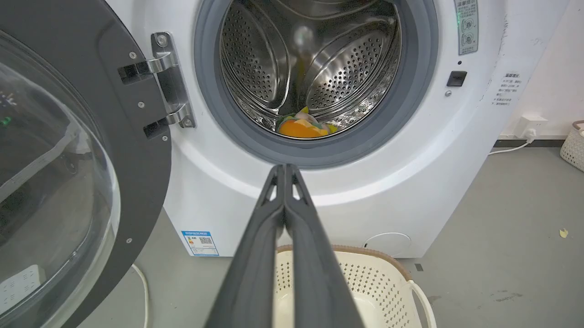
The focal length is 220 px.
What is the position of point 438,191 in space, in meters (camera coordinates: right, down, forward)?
(0.286, 0.063, 0.416)

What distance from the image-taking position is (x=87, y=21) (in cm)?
20.8

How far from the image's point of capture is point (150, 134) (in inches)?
12.00

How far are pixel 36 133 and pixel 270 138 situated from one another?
32.9 cm

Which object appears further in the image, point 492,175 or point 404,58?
point 492,175

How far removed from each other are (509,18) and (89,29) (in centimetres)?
46.6

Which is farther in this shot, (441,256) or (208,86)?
(441,256)

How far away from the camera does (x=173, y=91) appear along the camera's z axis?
334mm

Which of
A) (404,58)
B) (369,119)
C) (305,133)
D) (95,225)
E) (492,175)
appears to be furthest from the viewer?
(492,175)

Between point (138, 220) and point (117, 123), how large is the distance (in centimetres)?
14.6

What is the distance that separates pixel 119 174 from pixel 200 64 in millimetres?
181

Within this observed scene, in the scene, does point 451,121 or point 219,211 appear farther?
point 219,211

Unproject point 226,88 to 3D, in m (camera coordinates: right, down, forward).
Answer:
(-0.102, -0.115, 0.366)

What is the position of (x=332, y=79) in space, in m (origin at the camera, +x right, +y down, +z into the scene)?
(0.135, -0.242, 0.679)

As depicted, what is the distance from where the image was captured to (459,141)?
0.349 m

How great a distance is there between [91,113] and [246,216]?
32.3 centimetres

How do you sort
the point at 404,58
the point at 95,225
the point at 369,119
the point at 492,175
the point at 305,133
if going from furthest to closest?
the point at 492,175 > the point at 305,133 > the point at 369,119 > the point at 404,58 > the point at 95,225

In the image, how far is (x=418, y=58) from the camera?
0.297m

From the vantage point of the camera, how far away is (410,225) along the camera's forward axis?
0.479m

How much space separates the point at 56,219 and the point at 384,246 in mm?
599

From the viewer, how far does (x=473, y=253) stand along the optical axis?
0.597 meters

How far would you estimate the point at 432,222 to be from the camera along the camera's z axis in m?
0.474

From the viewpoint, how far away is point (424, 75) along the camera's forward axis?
0.308 m
